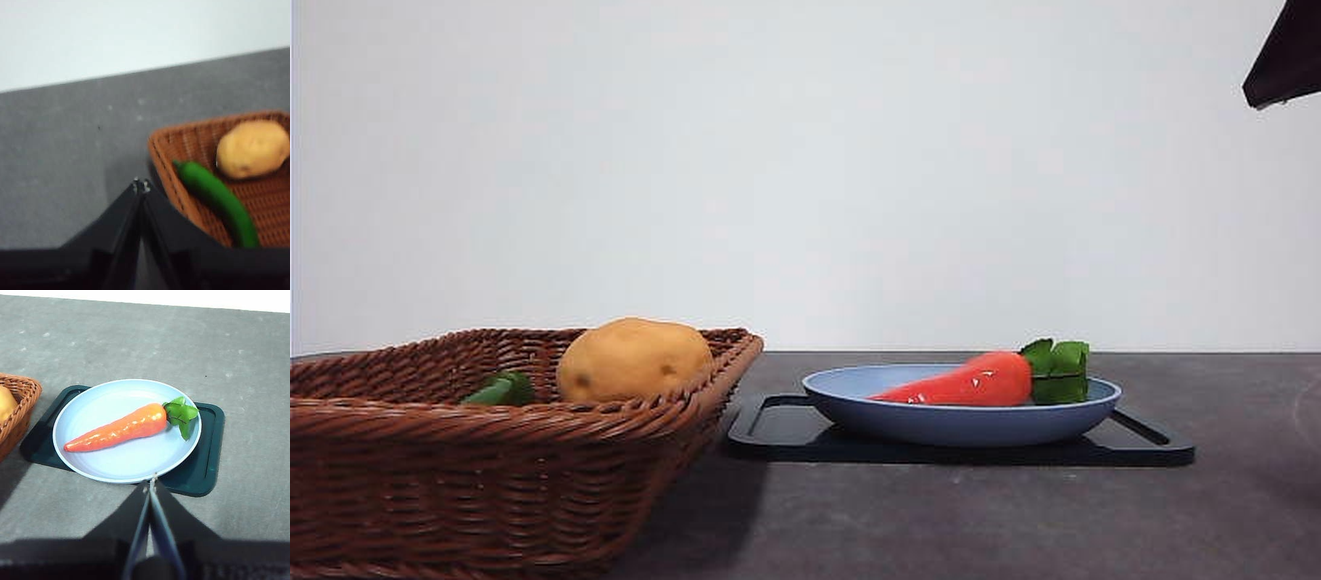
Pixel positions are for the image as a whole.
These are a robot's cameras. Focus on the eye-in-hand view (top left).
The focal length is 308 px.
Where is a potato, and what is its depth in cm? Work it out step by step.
Location: (252, 149)
Endpoints: (247, 121), (257, 176)
Apparent span = √((257 − 247)² + (176 − 121)²) = 56 px
Actual span ≈ 6.6 cm
Depth = focal length × actual span / apparent span = 308 × 6.6 / 56 = 36.3 cm
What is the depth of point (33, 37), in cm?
70.8
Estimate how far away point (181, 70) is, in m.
0.770
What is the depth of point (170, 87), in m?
0.681
